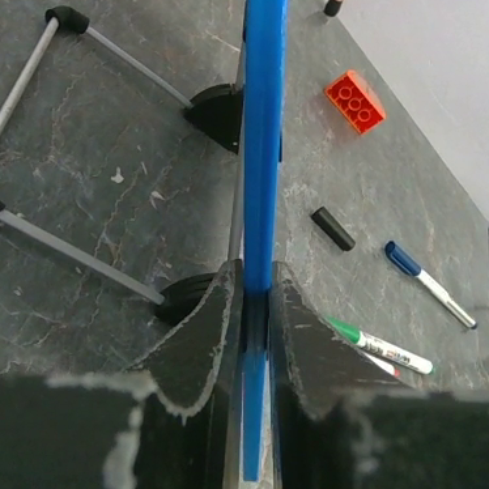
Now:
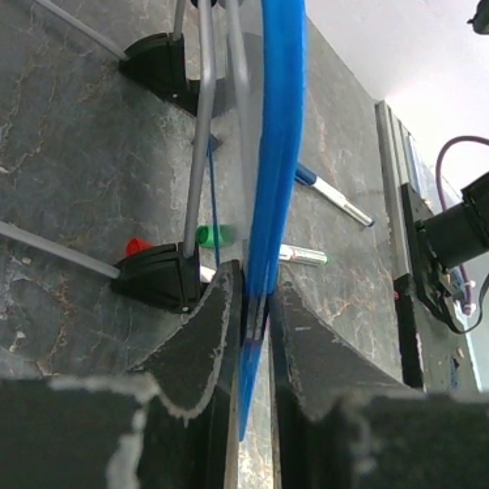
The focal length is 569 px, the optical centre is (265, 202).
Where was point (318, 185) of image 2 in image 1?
[422, 276]
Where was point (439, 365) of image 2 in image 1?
out of view
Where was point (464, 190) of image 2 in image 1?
out of view
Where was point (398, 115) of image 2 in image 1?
out of view
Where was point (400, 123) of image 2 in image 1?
out of view
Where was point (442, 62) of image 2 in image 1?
out of view
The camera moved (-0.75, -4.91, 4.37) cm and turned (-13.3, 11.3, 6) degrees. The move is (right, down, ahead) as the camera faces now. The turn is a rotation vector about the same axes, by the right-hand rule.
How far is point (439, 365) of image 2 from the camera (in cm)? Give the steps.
Same point in image 1: out of view, so can't triangulate
Depth: about 52.4 cm
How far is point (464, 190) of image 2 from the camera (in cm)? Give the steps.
Same point in image 1: out of view, so can't triangulate
Depth: about 61.8 cm
